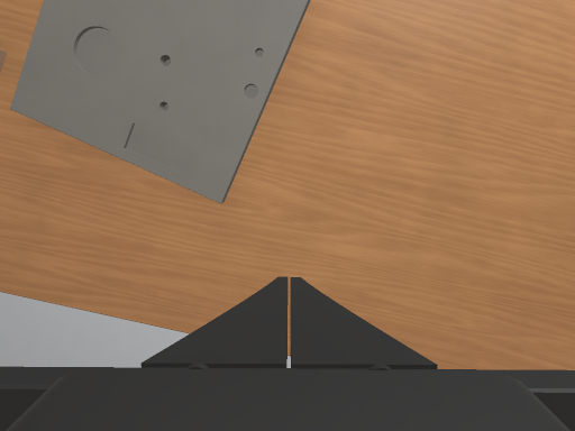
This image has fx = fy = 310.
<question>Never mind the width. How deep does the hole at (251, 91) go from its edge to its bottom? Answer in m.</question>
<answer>About 0.005 m</answer>
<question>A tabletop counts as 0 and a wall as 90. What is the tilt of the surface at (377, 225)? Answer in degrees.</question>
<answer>About 0°</answer>
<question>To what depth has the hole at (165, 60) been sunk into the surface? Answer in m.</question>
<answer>About 0.011 m</answer>
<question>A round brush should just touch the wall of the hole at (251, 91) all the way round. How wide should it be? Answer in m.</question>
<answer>About 0.013 m</answer>
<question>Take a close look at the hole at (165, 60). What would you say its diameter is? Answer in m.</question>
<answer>About 0.010 m</answer>
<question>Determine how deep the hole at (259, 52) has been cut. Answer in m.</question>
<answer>About 0.005 m</answer>
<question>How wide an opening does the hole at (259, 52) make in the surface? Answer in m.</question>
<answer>About 0.007 m</answer>
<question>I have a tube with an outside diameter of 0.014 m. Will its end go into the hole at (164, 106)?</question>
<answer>No</answer>
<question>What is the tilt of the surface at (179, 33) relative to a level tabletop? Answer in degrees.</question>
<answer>About 0°</answer>
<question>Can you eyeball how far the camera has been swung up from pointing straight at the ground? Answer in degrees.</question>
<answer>About 9°</answer>
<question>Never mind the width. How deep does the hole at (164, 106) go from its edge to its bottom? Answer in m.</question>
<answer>About 0.010 m</answer>
